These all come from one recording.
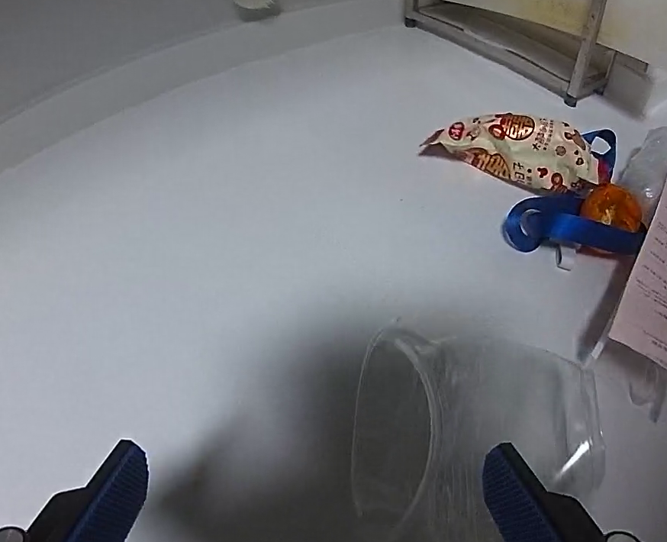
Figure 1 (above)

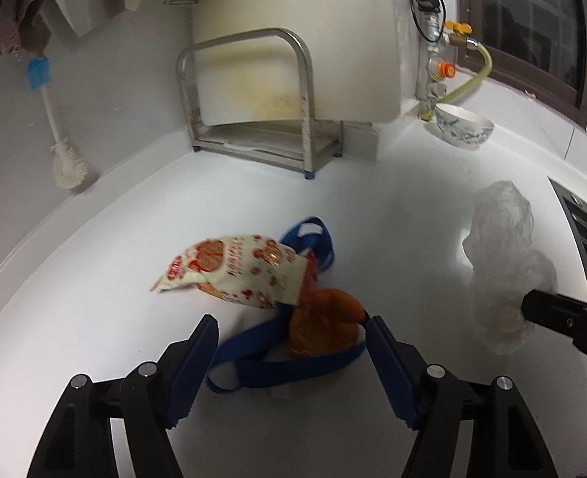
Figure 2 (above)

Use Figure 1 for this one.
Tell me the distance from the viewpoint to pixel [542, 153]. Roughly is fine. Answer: Looks like 0.26 m.
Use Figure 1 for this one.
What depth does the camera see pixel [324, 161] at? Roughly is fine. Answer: Its depth is about 0.30 m.
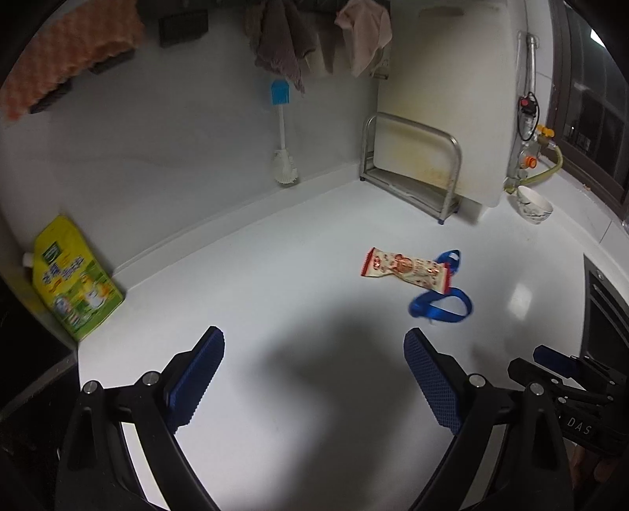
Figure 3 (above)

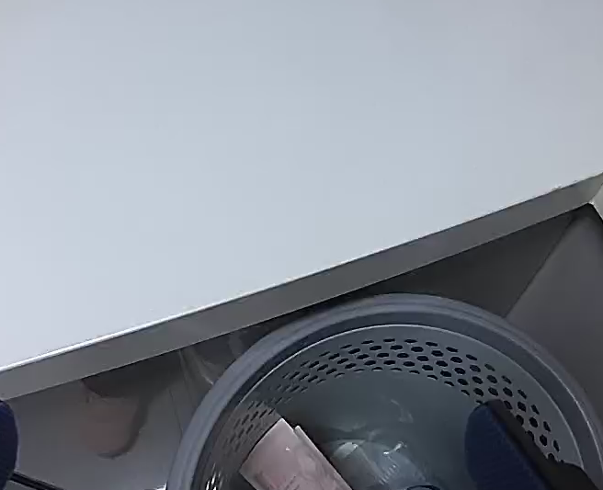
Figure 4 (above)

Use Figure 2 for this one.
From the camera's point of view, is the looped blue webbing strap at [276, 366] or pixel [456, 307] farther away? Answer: Pixel [456, 307] is more distant.
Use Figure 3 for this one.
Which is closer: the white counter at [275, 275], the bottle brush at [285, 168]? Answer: The white counter, by the look of it.
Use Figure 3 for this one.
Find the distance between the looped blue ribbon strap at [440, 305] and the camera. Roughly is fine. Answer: Its depth is about 0.29 m.
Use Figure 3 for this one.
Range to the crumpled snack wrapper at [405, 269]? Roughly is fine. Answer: 0.30 m, roughly.
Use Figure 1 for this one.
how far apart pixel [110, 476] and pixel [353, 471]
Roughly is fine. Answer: Somewhere around 0.11 m.
